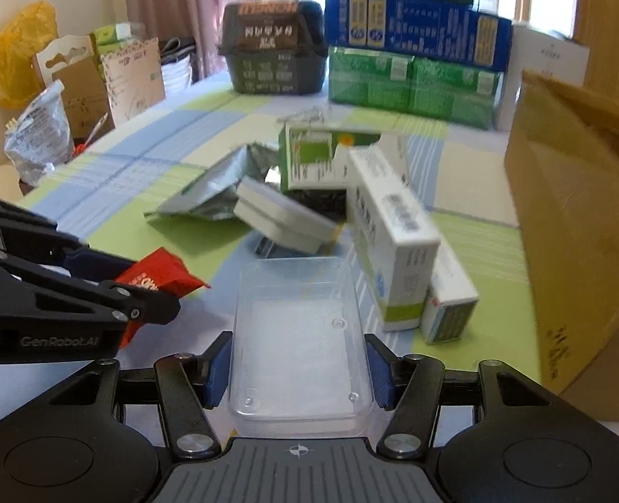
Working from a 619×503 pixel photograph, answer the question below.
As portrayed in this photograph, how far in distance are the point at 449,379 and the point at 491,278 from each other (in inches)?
7.55

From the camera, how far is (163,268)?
194 millimetres

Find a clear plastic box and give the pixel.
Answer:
(299,330)

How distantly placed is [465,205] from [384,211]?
17.7 centimetres

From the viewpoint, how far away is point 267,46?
0.506m

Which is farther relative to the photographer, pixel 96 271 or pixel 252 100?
pixel 252 100

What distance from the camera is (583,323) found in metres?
0.144

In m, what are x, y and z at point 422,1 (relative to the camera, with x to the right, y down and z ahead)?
(0.163, -0.352, 0.391)

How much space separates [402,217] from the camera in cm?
18.6

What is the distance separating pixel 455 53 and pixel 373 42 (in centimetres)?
12.2

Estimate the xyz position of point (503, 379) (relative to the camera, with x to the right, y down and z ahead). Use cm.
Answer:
(5.1, 3.3, 7.8)

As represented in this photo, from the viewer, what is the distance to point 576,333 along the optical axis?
150mm

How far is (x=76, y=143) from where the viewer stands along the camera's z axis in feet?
3.383

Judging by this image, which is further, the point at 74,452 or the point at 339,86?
the point at 339,86

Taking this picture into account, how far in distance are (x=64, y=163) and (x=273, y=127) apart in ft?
2.966

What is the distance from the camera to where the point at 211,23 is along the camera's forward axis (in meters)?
1.357

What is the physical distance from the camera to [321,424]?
0.357 feet

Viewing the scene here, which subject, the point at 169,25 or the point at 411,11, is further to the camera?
the point at 169,25
